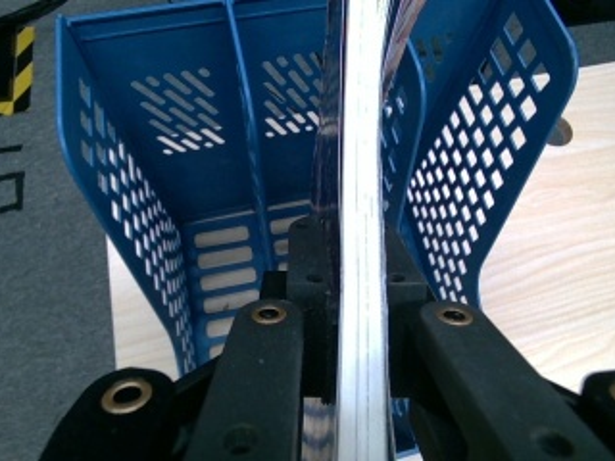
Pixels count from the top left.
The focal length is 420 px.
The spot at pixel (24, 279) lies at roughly 105 cm from the camera.
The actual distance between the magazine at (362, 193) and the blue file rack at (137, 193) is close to 25 cm.
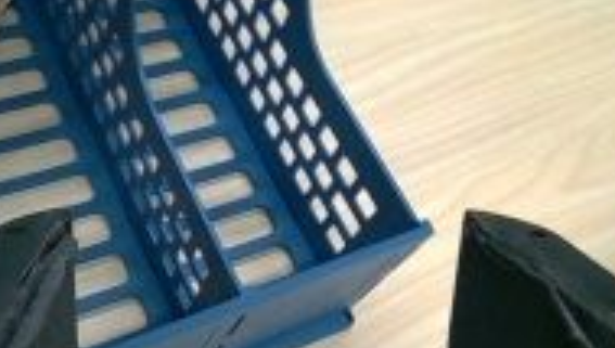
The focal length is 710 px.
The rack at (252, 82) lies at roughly 38 cm from the camera.
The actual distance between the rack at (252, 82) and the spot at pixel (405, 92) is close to 12 cm.
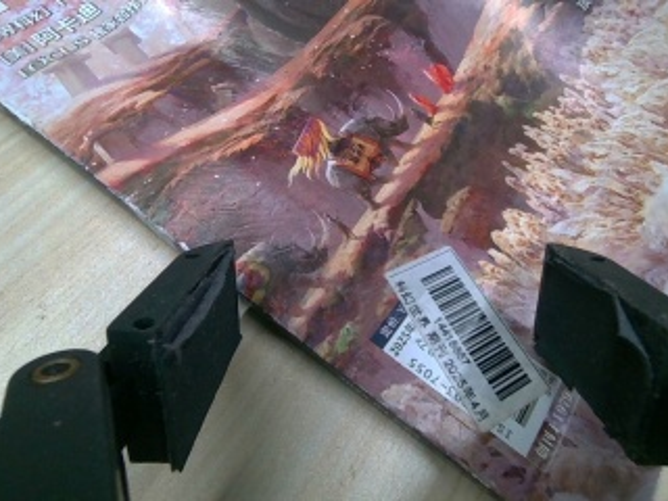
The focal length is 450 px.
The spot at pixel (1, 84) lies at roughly 13 cm from the camera.
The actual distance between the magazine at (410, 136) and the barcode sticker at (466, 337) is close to 7 cm.
